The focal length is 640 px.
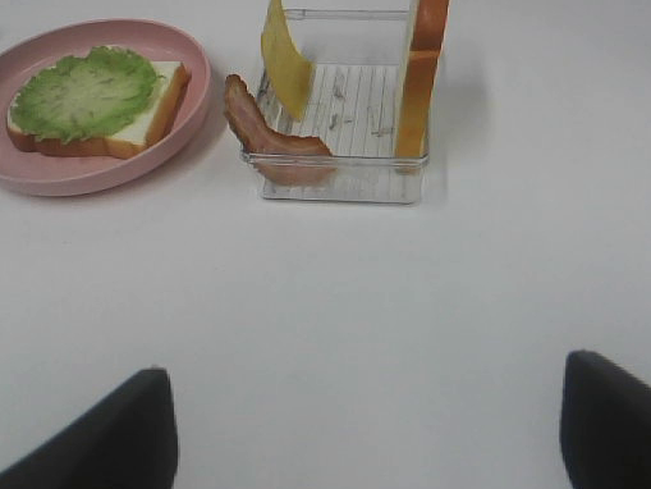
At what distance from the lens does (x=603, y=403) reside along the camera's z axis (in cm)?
10.1

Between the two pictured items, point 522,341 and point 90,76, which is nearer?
point 522,341

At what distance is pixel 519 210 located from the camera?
1.507ft

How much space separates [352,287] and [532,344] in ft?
0.40

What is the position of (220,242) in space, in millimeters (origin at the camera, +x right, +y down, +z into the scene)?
(-75, -1, 461)

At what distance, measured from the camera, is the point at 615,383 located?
10.1 centimetres

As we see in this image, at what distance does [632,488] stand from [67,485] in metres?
0.08

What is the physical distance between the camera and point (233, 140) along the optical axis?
20.87 inches

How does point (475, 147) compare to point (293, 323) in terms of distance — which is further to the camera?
point (475, 147)

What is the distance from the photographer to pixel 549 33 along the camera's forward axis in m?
0.59

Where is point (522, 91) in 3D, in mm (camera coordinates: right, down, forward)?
(170, -132, 543)

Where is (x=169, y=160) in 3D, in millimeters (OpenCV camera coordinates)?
(-124, -67, 520)

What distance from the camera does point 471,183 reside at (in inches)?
18.90

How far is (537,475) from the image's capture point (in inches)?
13.39

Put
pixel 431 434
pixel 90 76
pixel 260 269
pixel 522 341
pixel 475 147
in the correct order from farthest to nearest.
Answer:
pixel 90 76
pixel 475 147
pixel 260 269
pixel 522 341
pixel 431 434

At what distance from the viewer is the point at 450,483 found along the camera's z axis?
34.2 cm

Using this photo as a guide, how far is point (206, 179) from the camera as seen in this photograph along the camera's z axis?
0.50 metres

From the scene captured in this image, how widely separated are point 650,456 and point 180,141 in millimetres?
457

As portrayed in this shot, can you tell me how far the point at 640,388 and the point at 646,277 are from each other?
35.4cm

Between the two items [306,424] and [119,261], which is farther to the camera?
[119,261]

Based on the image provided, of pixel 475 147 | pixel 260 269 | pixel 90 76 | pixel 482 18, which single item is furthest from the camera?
pixel 482 18

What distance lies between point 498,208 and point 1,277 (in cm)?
35.2

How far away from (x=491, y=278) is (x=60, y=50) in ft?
1.44
